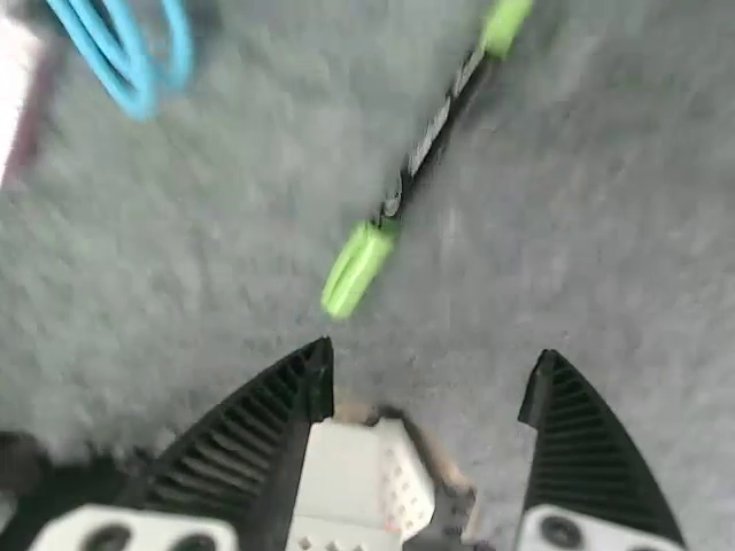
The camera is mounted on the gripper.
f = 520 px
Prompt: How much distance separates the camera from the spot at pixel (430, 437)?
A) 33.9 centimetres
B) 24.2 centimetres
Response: B) 24.2 centimetres

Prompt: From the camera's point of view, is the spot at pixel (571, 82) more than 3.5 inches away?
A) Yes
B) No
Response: A) Yes

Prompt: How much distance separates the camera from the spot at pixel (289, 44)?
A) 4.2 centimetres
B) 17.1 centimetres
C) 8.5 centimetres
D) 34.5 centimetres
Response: B) 17.1 centimetres

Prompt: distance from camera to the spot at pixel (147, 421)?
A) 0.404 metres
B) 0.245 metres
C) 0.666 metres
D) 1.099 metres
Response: B) 0.245 metres

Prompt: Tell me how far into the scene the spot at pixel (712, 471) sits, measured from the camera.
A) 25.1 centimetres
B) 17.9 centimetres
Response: A) 25.1 centimetres

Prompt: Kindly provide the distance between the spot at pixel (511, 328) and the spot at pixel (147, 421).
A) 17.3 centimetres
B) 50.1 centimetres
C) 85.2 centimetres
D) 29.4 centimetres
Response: A) 17.3 centimetres

